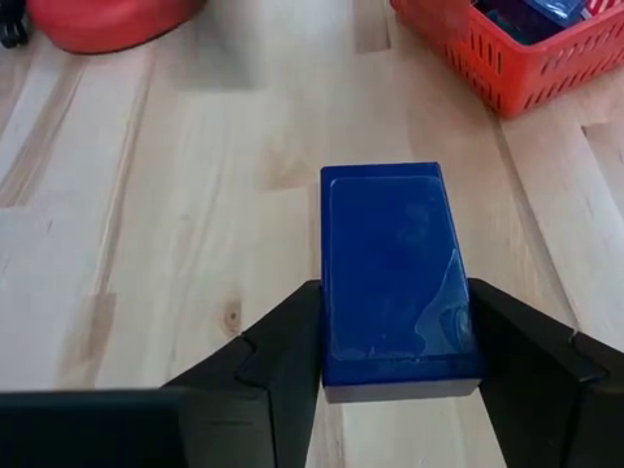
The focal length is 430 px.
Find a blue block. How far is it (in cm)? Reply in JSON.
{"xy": [398, 325], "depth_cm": 9.2}
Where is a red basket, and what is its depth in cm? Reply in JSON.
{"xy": [516, 73], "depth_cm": 19.2}
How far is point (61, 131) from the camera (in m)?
0.273
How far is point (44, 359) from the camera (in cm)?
19.5
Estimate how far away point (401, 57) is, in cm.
26.2
